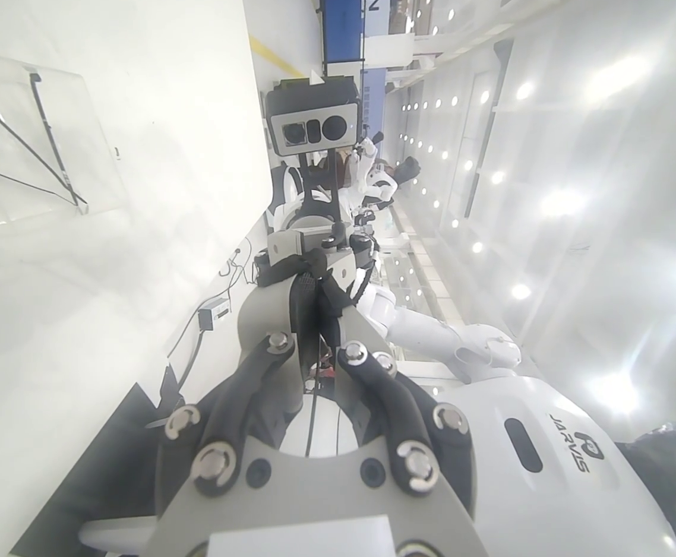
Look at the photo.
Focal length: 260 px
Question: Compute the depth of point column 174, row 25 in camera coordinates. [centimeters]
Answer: 35.3

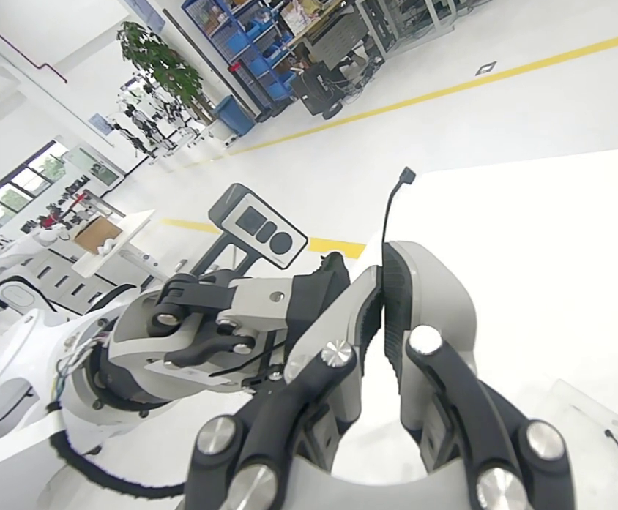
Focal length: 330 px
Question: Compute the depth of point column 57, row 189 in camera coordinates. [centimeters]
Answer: 626.6

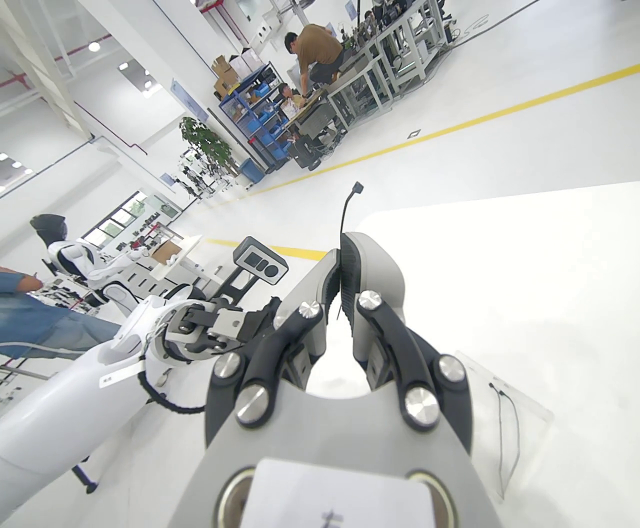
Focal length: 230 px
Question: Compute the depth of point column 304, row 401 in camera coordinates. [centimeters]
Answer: 6.0

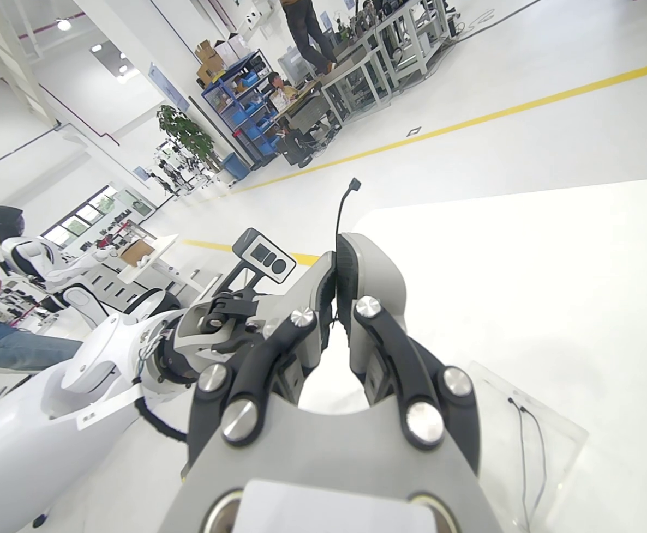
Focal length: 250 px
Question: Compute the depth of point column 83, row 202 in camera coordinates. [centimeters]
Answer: 539.0

